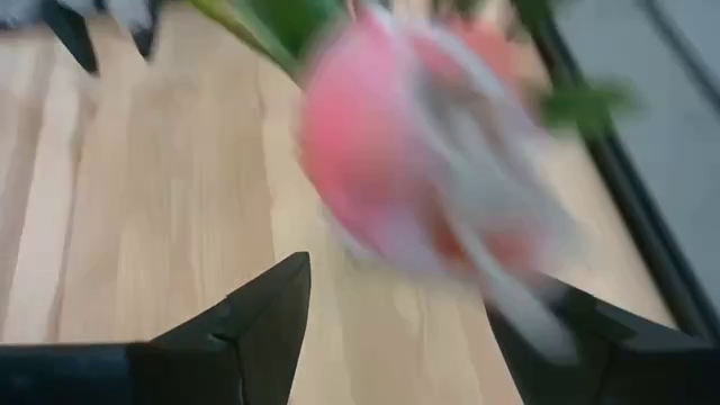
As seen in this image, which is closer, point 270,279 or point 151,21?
point 270,279

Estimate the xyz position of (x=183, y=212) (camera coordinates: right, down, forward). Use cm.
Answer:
(-16.8, 0.6, 34.1)

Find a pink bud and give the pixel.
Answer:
(387, 169)

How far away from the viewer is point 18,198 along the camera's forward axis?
0.354m

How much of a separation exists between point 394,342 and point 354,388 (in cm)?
4.6

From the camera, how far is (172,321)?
12.01 inches

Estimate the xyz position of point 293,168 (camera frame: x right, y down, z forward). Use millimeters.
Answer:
(-67, -36, 355)

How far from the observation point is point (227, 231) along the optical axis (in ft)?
1.090

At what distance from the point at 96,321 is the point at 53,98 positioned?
0.266m

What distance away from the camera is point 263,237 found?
1.078 ft

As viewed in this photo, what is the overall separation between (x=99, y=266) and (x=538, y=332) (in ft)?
1.221

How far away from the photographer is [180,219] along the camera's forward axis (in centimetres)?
33.9

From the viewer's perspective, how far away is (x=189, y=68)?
16.20 inches

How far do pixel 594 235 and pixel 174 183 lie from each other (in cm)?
39.2

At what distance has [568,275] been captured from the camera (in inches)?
12.01

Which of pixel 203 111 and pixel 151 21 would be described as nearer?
pixel 151 21

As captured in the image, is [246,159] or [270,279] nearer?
[270,279]

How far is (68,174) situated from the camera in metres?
0.362
